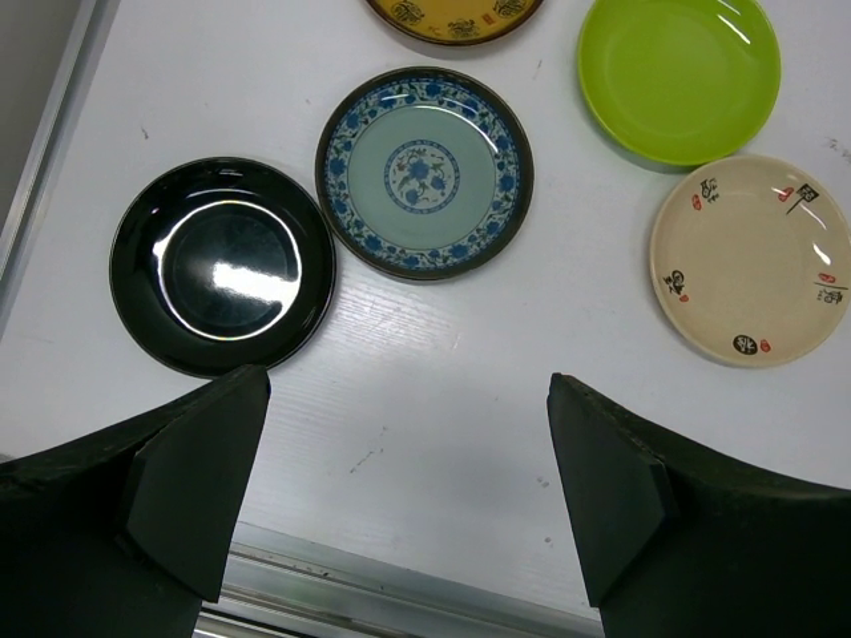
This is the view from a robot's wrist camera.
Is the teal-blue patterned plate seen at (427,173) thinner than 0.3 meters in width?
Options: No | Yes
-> Yes
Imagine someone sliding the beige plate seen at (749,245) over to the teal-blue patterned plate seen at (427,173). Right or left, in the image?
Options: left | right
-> left
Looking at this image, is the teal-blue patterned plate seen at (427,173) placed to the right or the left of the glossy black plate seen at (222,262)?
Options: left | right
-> right
